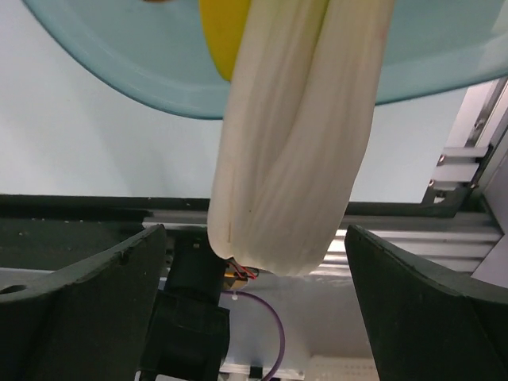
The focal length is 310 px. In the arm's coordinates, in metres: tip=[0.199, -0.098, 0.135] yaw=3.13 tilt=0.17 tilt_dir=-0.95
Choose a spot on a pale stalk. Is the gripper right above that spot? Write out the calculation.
Pale stalk: at (294, 159)
Spot straight below the gripper: (272, 108)
Error right in the picture ≈ 0.015 m
Error up in the picture ≈ 0.048 m, after correcting for the viewing angle (in raw pixels, the point is below the landing spot)
Picture right, in the arm's axes = (cos(yaw), sin(yaw)) = (cos(3.13), sin(3.13)) = (-1.000, 0.012)
Picture up, in the arm's axes = (-sin(yaw), cos(yaw)) = (-0.012, -1.000)
Move = error right × picture right + error up × picture up = 0.015 × (-1.000, 0.012) + 0.048 × (-0.012, -1.000) = (-0.016, -0.048) m
New position = tip + move = (0.199, -0.098) + (-0.016, -0.048) = (0.183, -0.146) m
Distance to move = √((-0.016)² + (-0.048)²) = 0.051 m
Lined up (within 0.02 m)? 0.051 ≥ 0.02, so no
